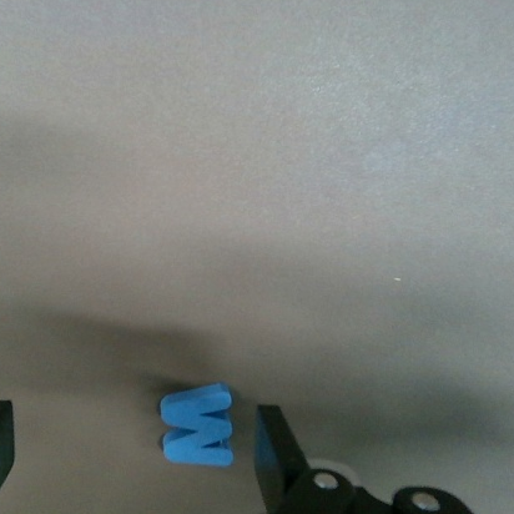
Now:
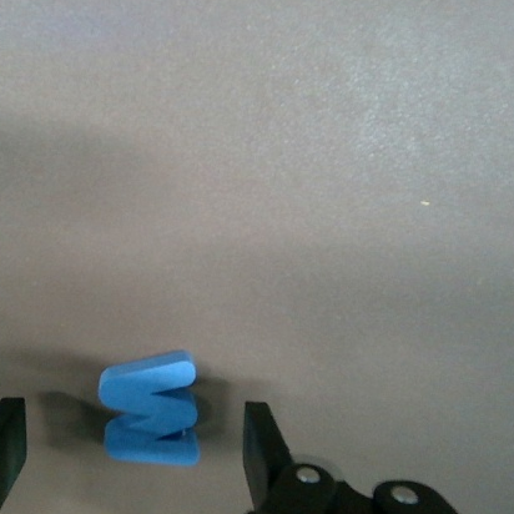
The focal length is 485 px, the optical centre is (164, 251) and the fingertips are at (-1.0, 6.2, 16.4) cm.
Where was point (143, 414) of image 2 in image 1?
[192, 429]
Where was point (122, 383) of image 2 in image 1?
[178, 407]
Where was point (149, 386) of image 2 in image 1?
[197, 409]
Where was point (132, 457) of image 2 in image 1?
[183, 460]
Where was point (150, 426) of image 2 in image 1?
[197, 437]
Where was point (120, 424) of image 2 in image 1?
[175, 437]
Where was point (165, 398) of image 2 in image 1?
[209, 418]
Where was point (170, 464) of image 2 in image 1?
[211, 465]
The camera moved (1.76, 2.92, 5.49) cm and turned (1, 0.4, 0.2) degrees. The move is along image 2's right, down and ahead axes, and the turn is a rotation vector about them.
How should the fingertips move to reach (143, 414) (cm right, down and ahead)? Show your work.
Same point in image 1: (192, 429)
Lens distortion: small
Corrected for the turn = (192, 429) rotated by (-1, -0.4, -0.2) degrees = (189, 439)
Shift in x = 189 - 143 = 46 px
Pixels from centre = 189 - 164 = 25 px
Depth = (focal length · move right - pixels from centre · move ahead) / shift = (485 · 1.76 - 25 · 5.49) / 46 = (853.6 - 137.25) / 46 = 716.35 / 46 = 15.6 cm
Right of the camera = (x - centre x) · depth / focal length = (143 - 164) · 15.6 / 485 = -0.7 cm
Down from the camera = (y - centre y) · depth / focal length = (414 - 251) · 15.6 / 485 = 5.2 cm
From the fingertips = (right, down, depth) - fingertips = (-0.7, 5.2, 15.6) - (-1.0, 6.2, 16.4) = (0.3, -1.0, -0.8) cm
Is that point where the fingertips would close? maybe
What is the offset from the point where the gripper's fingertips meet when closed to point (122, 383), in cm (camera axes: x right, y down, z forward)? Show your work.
Same point in image 1: (178, 407)
Lens distortion: small
Corrected for the turn = (178, 407) rotated by (-1, -0.4, -0.2) degrees = (175, 416)
Shift in x = 175 - 122 = 53 px
Pixels from centre = 175 - 164 = 11 px
Depth = (focal length · move right - pixels from centre · move ahead) / shift = (485 · 1.76 - 11 · 5.49) / 53 = (853.6 - 60.39) / 53 = 793.21 / 53 = 15.0 cm
Right of the camera = (x - centre x) · depth / focal length = (122 - 164) · 15.0 / 485 = -1.3 cm
Down from the camera = (y - centre y) · depth / focal length = (383 - 251) · 15.0 / 485 = 4.1 cm
From the fingertips = (right, down, depth) - fingertips = (-1.3, 4.1, 15.0) - (-1.0, 6.2, 16.4) = (-0.3, -2.1, -1.4) cm
Is that point where the fingertips would close? no
